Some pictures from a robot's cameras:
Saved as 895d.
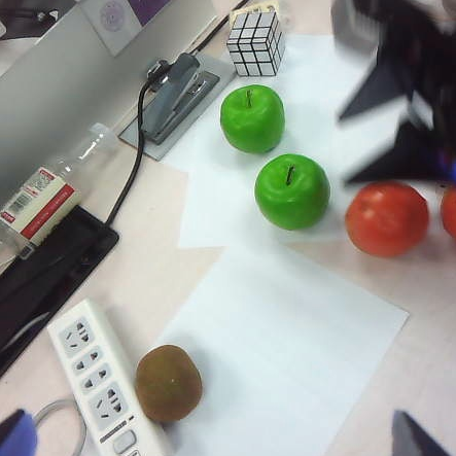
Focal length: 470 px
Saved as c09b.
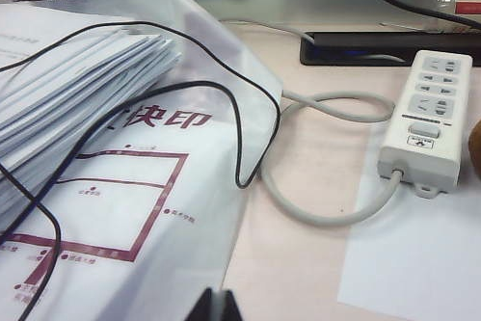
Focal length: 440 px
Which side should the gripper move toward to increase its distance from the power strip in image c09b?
Left.
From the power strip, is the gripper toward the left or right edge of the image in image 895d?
Right.
